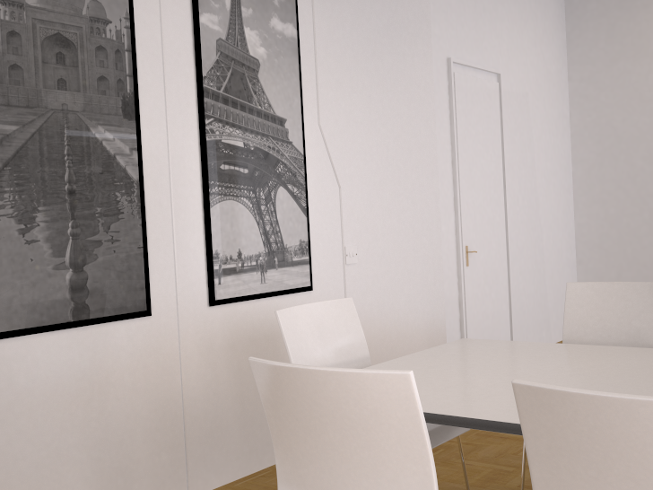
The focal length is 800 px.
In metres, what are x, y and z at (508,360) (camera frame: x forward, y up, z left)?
(2.85, -0.41, -0.65)

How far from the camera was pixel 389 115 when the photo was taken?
511 centimetres

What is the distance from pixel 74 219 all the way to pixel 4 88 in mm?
573

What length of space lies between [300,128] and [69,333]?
1.77 meters

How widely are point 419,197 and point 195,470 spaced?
2472 mm

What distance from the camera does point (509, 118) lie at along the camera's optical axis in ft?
22.6

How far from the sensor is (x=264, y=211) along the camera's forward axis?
4125 mm

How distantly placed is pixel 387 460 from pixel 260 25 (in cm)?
290

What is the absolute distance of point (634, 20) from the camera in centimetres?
754

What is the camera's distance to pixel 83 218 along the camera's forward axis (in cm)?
327

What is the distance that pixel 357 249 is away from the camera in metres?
4.80

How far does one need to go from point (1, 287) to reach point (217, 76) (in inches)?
59.2

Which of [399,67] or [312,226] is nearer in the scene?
[312,226]

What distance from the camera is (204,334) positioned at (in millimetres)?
3799

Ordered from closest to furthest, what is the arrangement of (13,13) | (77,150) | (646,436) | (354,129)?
1. (646,436)
2. (13,13)
3. (77,150)
4. (354,129)

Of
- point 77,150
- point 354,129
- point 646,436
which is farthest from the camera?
point 354,129

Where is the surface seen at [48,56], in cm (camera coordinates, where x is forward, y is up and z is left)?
(316, 75, 110)

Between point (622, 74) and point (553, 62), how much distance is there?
26.0 inches

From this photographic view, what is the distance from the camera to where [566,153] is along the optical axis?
7880 mm

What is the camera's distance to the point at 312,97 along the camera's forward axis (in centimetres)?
449

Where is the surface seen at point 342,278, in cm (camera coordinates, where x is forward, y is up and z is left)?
(467, -20, -9)

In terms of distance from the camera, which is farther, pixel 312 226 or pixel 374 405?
pixel 312 226

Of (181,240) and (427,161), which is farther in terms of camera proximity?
(427,161)
